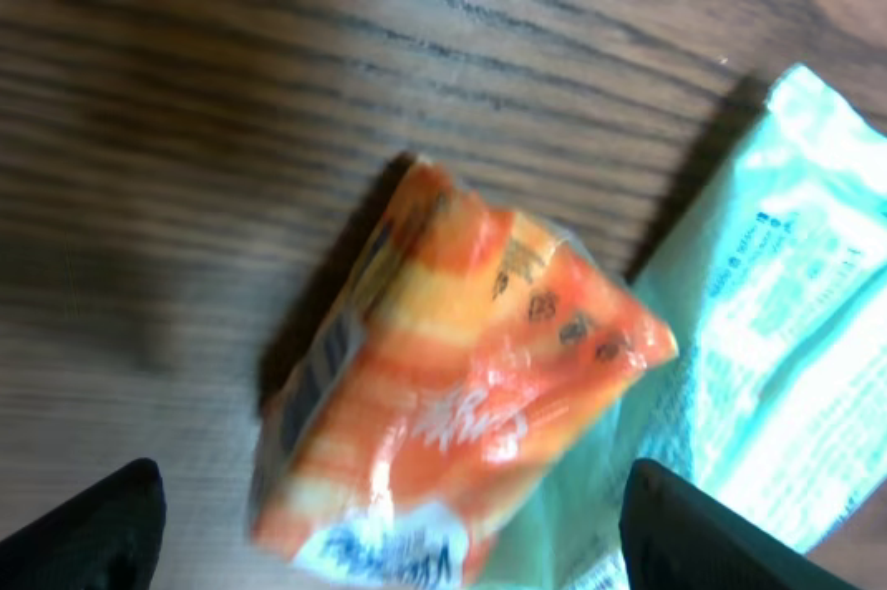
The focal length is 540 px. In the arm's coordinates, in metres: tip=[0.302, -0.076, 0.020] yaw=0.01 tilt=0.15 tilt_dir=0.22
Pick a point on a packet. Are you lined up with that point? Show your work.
Packet: at (484, 342)
Going straight down, the gripper lands at: (380, 490)
Error right in the image ≈ 0.014 m
Error up in the image ≈ 0.032 m
Image right, in the arm's axes = (cos(yaw), sin(yaw)) = (cos(0.01), sin(0.01)) = (1.000, 0.010)
Image up, in the arm's axes = (-sin(yaw), cos(yaw)) = (-0.010, 1.000)
Move = error right · image right + error up · image up = 0.014 · (1.000, 0.010) + 0.032 · (-0.010, 1.000) = (0.014, 0.032) m
New position = tip + move = (0.302, -0.076) + (0.014, 0.032) = (0.316, -0.044) m
Length of the move = √(0.014² + 0.032²) = 0.035 m
Lined up (within 0.02 m)? 0.035 ≥ 0.02, so no
